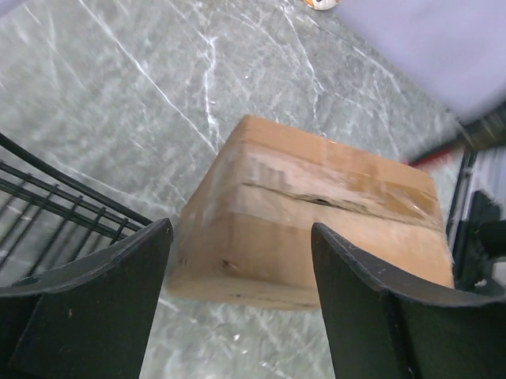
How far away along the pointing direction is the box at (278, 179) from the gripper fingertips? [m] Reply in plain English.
Ignoring sideways offset, the box at (278, 179) is ahead of the fingertips along the gripper's axis by 0.044 metres.
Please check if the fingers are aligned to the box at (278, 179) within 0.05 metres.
yes
